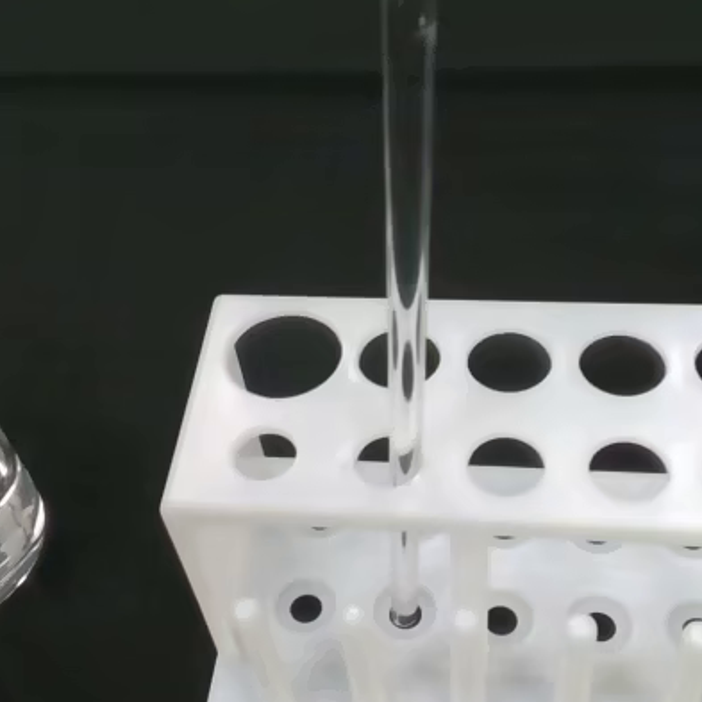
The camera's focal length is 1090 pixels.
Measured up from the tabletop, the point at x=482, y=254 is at 0 mm.
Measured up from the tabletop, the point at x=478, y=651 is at 45 mm.
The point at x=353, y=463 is 87 mm above the tabletop.
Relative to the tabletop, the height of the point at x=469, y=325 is 87 mm.
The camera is 306 mm above the tabletop.
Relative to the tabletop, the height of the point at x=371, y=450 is 83 mm.
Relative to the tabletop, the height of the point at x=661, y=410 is 87 mm.
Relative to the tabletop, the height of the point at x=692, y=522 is 88 mm.
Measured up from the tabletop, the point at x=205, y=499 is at 87 mm.
